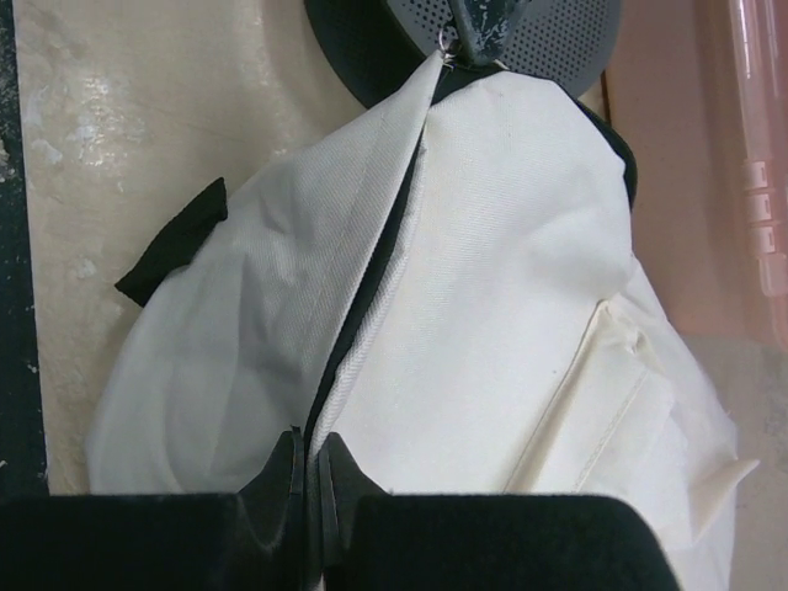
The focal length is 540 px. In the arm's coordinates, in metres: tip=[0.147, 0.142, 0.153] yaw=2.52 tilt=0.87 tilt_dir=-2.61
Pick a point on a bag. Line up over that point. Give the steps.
Bag: at (410, 308)
Where the gripper would land: (189, 380)
Gap right in the picture ≈ 0.048 m
Gap up in the picture ≈ 0.034 m
Picture right, in the arm's axes = (cos(yaw), sin(yaw)) = (cos(2.52), sin(2.52)) = (-0.813, 0.582)
Picture up, in the arm's axes = (-sin(yaw), cos(yaw)) = (-0.582, -0.813)
Move = gap right · picture right + gap up · picture up = 0.048 · (-0.813, 0.582) + 0.034 · (-0.582, -0.813) = (-0.059, 0.000) m
New position = tip + move = (0.147, 0.142) + (-0.059, 0.000) = (0.088, 0.142) m
Distance to move = √((-0.059)² + 0.000²) = 0.059 m
Lined up before moving (within 0.02 m)? 0.059 ≥ 0.02, so no
